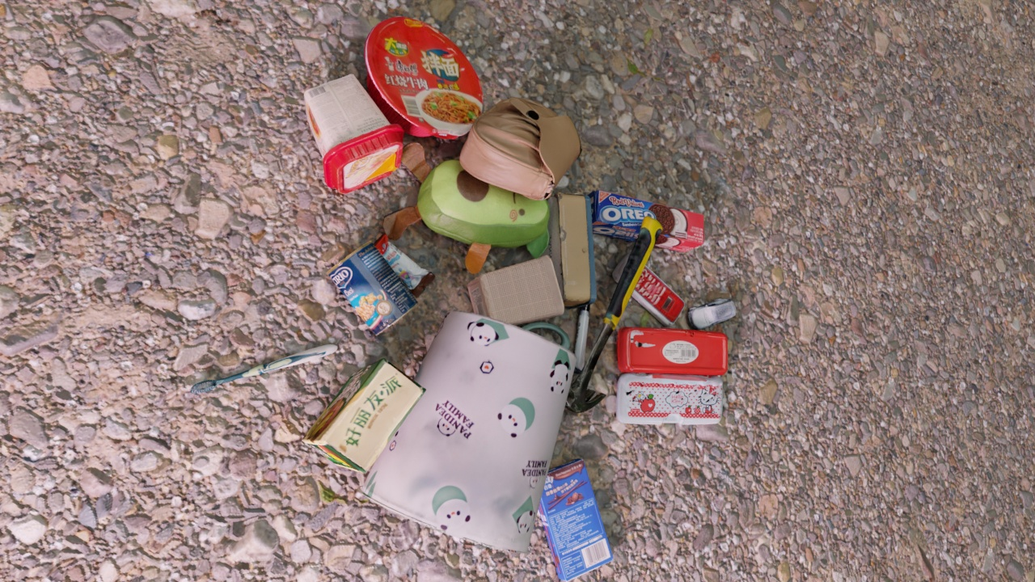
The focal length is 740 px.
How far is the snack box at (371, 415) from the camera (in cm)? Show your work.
Endpoints: (397, 368), (331, 460)
True size ≈ 13.8 cm
Size in pixels = √((397 − 331)² + (460 − 368)²) = 113 px
Depth = focal length × true size / size in pixels = 740 × 13.8 / 113 = 90.4 cm
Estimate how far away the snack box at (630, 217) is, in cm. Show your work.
Endpoints: (591, 208), (704, 234)
True size ≈ 19.1 cm
Size in pixels = √((704 − 591)² + (234 − 208)²) = 116 px
Depth = focal length × true size / size in pixels = 740 × 19.1 / 116 = 121.8 cm
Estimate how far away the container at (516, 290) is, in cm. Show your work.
Endpoints: (472, 308), (558, 282)
True size ≈ 13.2 cm
Size in pixels = √((558 − 472)² + (308 − 282)²) = 90 px
Depth = focal length × true size / size in pixels = 740 × 13.2 / 90 = 108.5 cm
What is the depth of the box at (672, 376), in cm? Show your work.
Endpoints: (618, 367), (727, 367)
True size ≈ 17.7 cm
Size in pixels = 727 − 618 = 109 px
Depth = focal length × true size / size in pixels = 740 × 17.7 / 109 = 120.2 cm
